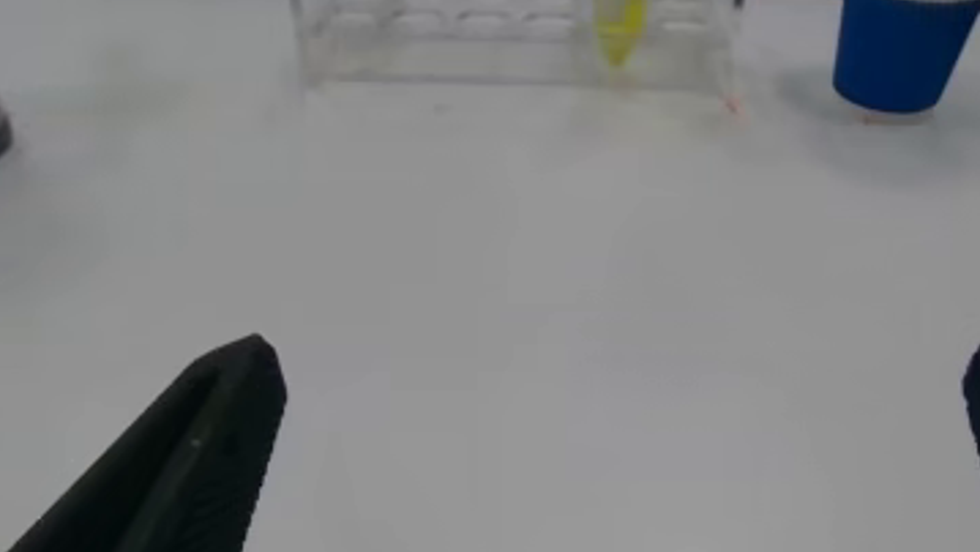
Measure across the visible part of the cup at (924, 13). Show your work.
Real span ≈ 6.3 cm
Edge pixels: (845, 4), (972, 19)
Apparent span = √((972 - 845)² + (19 - 4)²) = 128 px
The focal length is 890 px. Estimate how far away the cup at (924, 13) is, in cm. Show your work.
Depth = focal length · real span / apparent span = 890 · 6.3 / 128 = 43.8 cm
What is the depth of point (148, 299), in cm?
35.5
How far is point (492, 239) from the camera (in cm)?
39.2
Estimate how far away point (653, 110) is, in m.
0.49
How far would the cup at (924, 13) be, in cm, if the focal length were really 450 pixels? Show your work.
Depth = focal length · real span / apparent span = 450 · 6.3 / 128 = 22.1 cm
